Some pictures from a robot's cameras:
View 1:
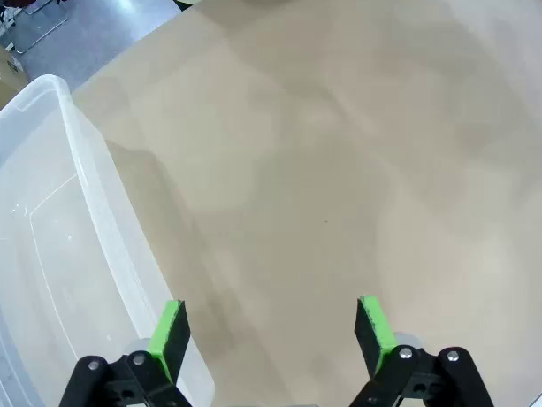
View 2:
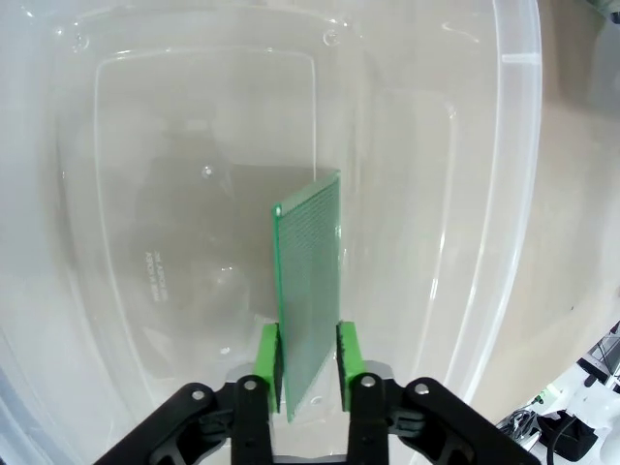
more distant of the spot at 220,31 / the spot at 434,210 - The spot at 434,210
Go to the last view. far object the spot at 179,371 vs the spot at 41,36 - The spot at 179,371
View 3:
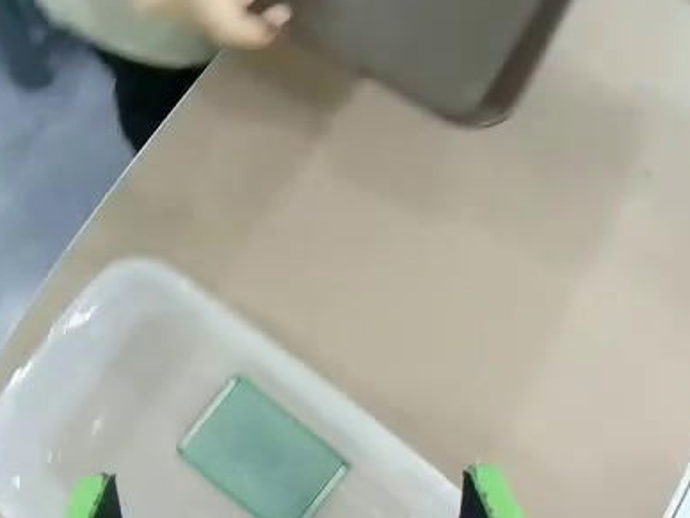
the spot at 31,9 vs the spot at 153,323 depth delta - 88 centimetres
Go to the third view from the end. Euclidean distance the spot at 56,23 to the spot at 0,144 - 212 centimetres
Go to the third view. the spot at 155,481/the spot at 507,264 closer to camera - The spot at 155,481
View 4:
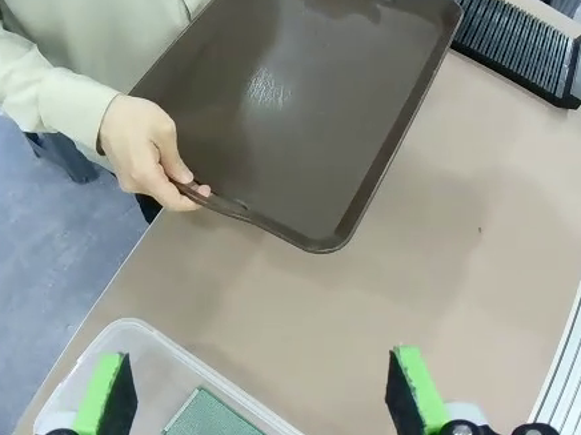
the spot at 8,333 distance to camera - 138 centimetres
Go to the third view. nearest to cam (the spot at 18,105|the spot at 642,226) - The spot at 642,226
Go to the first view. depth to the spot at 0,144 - 23 centimetres
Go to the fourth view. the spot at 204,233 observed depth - 65 centimetres
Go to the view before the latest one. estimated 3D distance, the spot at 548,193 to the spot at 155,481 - 43 centimetres
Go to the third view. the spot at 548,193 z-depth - 58 centimetres
